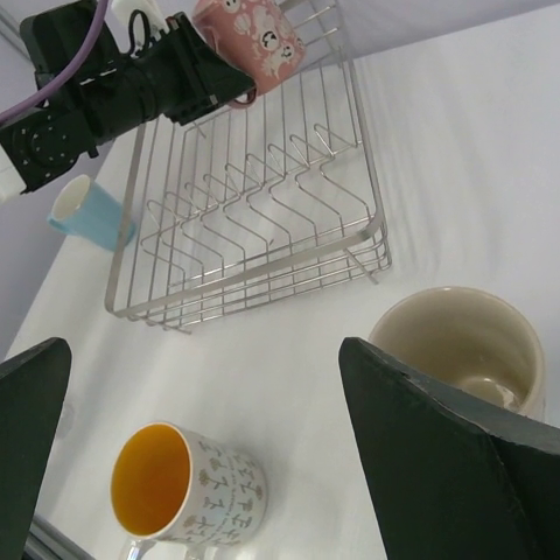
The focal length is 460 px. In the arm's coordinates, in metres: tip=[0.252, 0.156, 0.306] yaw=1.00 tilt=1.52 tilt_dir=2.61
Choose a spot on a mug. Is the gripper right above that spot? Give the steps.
Mug: at (189, 490)
Where the gripper would land: (423, 501)
Gap right in the image ≈ -0.134 m
Gap up in the image ≈ 0.004 m
Image right, in the arm's axes = (cos(yaw), sin(yaw)) = (cos(1.00), sin(1.00)) = (0.540, 0.841)
Image up, in the arm's axes = (-sin(yaw), cos(yaw)) = (-0.841, 0.540)
Move = gap right × image right + gap up × image up = -0.134 × (0.540, 0.841) + 0.004 × (-0.841, 0.540) = (-0.076, -0.111) m
Target = tip + move = (0.252, 0.156) + (-0.076, -0.111) = (0.176, 0.045) m
Distance to move = √((-0.076)² + (-0.111)²) = 0.135 m
Lined up (within 0.02 m)? 0.135 ≥ 0.02, so no
